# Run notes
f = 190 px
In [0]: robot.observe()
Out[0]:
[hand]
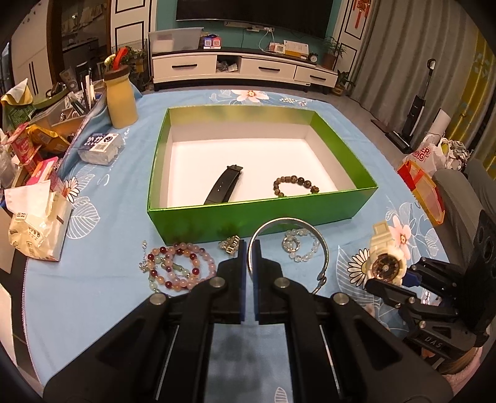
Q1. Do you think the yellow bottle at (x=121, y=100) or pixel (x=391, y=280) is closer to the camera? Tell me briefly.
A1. Pixel (x=391, y=280), it seems.

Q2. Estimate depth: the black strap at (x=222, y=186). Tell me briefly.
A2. Roughly 23.5 centimeters from the viewpoint.

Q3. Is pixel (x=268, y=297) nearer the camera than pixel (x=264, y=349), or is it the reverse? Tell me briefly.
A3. Pixel (x=268, y=297) is closer.

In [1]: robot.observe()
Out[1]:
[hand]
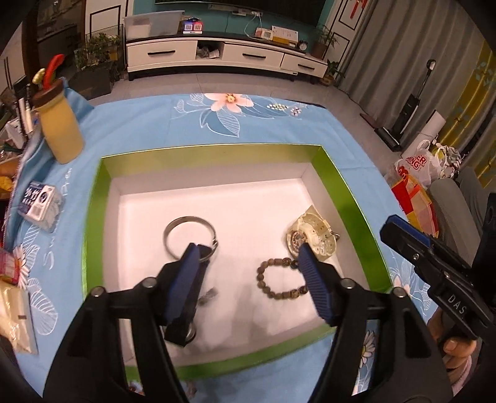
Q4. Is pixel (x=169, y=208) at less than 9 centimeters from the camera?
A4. No

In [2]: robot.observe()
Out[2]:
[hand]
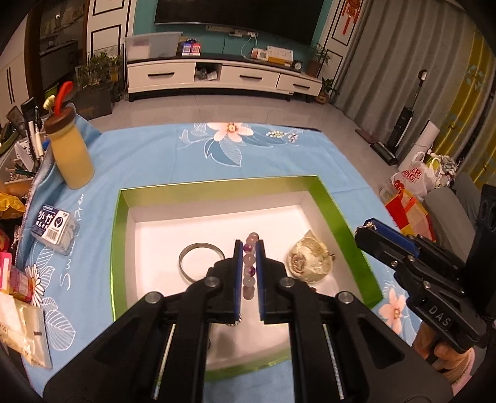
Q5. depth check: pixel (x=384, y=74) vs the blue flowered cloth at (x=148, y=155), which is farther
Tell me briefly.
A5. The more distant is pixel (x=384, y=74).

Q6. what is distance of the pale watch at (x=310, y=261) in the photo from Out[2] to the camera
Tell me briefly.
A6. The pale watch at (x=310, y=261) in the photo from Out[2] sits about 21.6 centimeters away.

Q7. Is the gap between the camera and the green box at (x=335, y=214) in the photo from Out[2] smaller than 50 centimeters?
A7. Yes

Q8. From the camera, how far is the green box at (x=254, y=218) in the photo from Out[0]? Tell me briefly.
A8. Somewhere near 19.4 centimeters.

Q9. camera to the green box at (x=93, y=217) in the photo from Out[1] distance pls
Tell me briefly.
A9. Somewhere near 13.0 centimeters.

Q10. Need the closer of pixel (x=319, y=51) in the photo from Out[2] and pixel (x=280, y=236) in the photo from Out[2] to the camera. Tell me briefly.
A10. Should be pixel (x=280, y=236) in the photo from Out[2].

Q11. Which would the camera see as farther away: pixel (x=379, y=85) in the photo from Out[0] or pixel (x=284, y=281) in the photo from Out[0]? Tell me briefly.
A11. Pixel (x=379, y=85) in the photo from Out[0], it's more distant.

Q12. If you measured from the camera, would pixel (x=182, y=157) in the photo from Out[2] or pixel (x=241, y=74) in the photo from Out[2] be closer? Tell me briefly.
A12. The closer one is pixel (x=182, y=157) in the photo from Out[2].

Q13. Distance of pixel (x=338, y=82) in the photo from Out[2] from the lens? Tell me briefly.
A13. It's roughly 211.3 centimeters from the lens.

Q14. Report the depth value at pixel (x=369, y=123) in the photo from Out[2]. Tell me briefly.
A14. Close to 189.3 centimeters.

